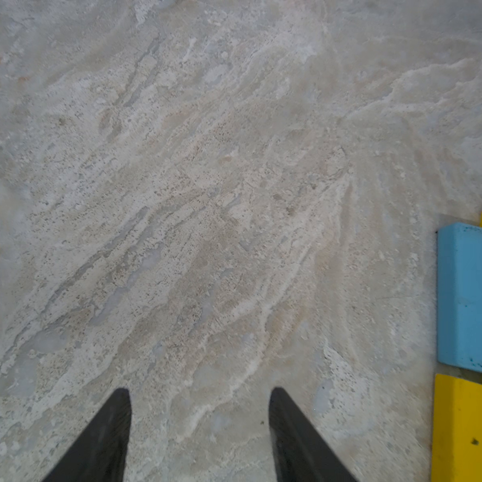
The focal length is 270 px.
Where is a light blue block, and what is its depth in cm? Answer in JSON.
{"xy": [469, 323], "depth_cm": 16.7}
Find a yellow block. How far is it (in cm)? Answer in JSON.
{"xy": [469, 407], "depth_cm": 15.6}
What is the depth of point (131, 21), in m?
0.23
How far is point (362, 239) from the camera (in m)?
0.19
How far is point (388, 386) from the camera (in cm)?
17.0
